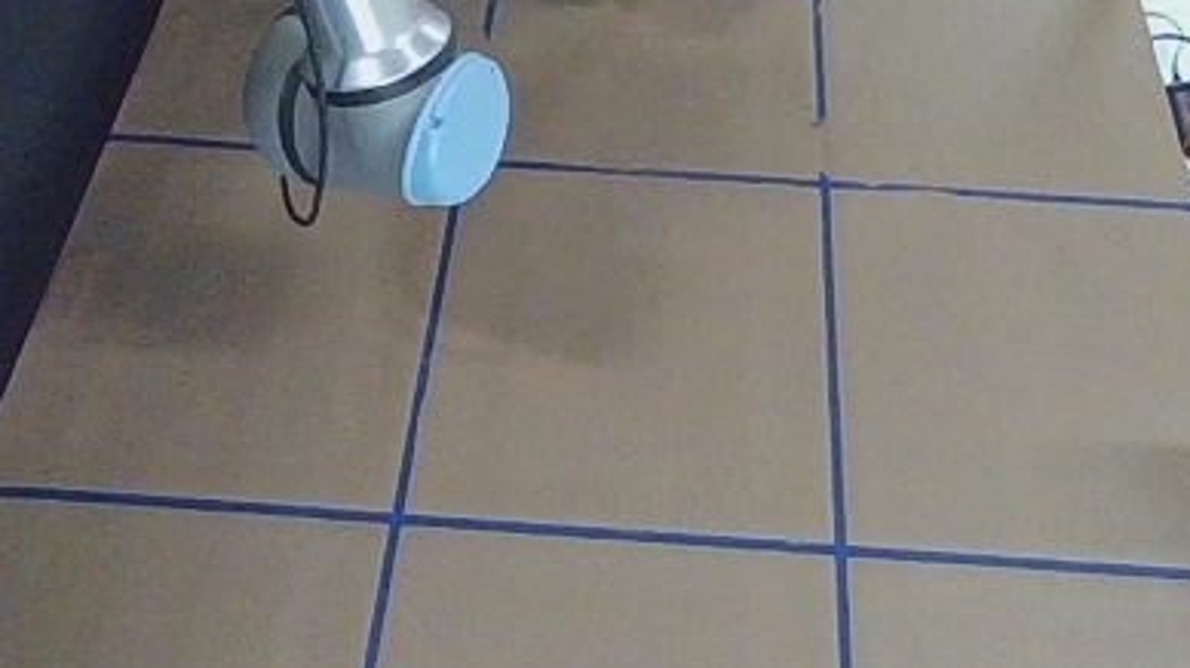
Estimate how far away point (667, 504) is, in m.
1.029
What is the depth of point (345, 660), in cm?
95.2
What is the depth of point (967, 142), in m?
1.269
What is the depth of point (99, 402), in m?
1.086
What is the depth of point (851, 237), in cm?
119.4
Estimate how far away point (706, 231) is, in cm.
119.9
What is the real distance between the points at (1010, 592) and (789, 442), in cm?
22.8
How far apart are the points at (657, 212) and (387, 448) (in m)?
0.375
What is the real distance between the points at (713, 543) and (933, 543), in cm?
19.8
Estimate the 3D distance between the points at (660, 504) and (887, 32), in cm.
65.8
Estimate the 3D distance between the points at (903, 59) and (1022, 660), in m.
0.681
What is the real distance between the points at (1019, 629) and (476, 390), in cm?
53.1
